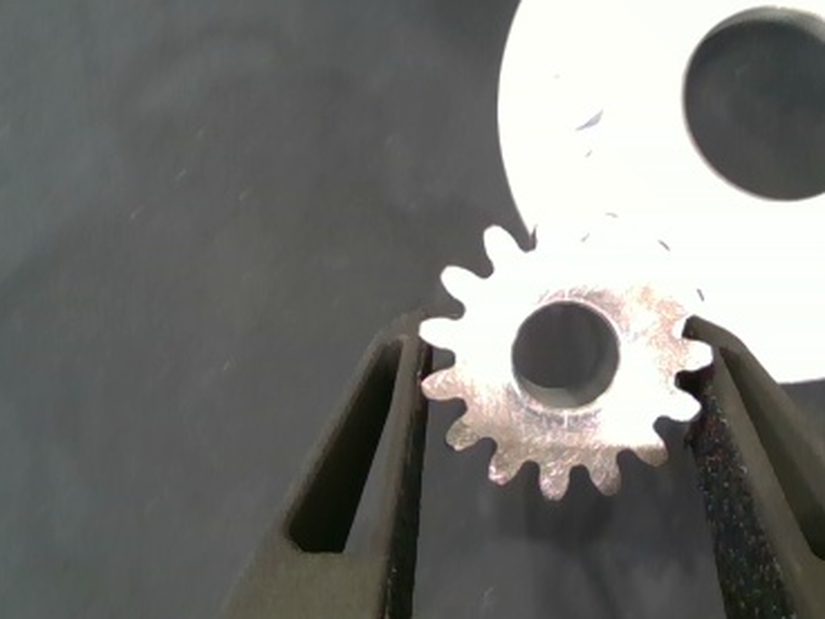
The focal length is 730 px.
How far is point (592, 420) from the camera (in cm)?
10.4
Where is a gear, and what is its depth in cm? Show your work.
Position in the image: (606, 274)
Opposite edges: (564, 494), (569, 243)
Apparent size = √((569 - 564)² + (494 - 243)²) = 251 px
Real size ≈ 3.6 cm
Distance = focal length · real size / apparent size = 730 · 3.6 / 251 = 10.5 cm
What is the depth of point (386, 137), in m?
0.188
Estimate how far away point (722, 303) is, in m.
0.180
